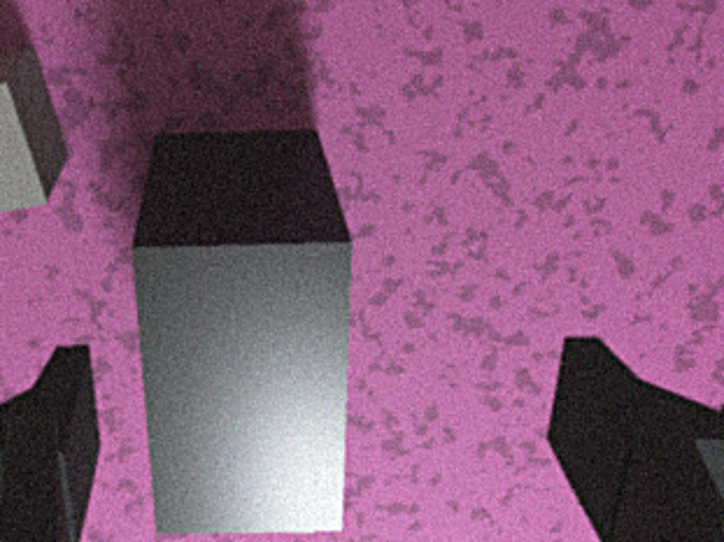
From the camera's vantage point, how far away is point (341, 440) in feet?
0.736

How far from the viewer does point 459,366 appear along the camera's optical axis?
315 millimetres

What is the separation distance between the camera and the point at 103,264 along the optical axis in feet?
0.887

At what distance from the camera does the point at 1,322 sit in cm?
27.6

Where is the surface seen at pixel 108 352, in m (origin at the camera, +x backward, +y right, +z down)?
(-0.289, -0.092, 0.030)

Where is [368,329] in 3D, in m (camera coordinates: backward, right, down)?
(-0.300, 0.001, 0.020)

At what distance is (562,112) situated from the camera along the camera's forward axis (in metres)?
0.268

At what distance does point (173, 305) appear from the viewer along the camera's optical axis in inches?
7.69

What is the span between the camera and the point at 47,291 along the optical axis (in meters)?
0.272

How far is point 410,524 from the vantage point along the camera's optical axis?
0.353 metres
